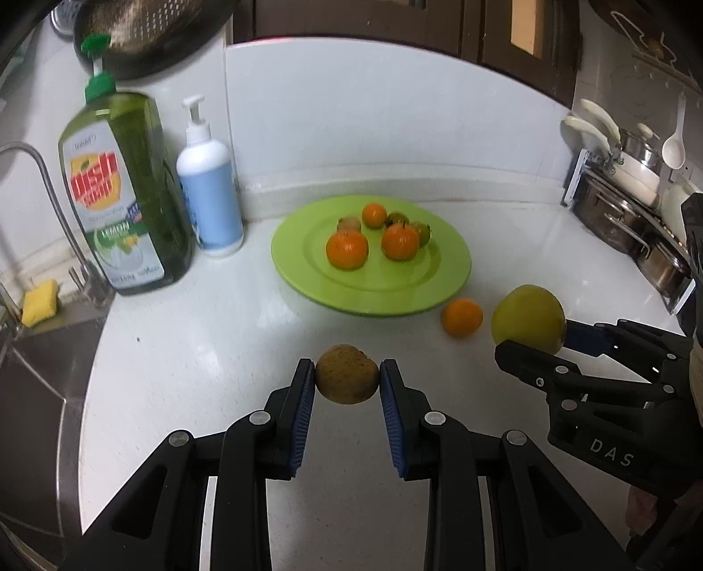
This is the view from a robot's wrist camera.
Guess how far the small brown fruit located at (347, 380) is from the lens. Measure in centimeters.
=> 10.7 cm or so.
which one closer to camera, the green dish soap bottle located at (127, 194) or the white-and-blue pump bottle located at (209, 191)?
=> The green dish soap bottle is closer to the camera.
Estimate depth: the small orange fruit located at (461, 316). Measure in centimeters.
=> The camera is 21.4 cm from the small orange fruit located at (461, 316).
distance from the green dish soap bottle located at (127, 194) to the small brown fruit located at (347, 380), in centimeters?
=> About 24.6 cm.
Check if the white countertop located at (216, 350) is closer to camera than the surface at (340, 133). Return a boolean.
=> true
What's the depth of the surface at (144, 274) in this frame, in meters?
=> The camera is 0.233 m from the surface at (144, 274).
